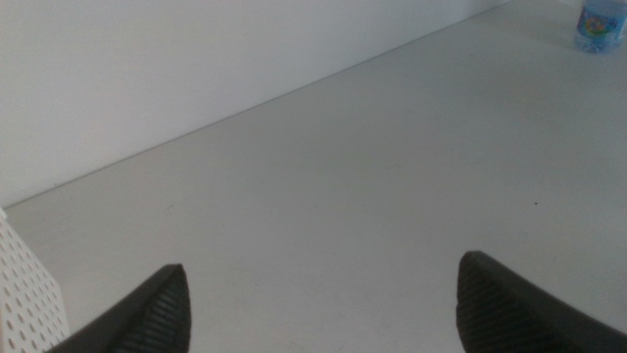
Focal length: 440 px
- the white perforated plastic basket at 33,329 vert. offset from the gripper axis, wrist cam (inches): down: 6.8
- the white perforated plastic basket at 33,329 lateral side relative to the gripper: left
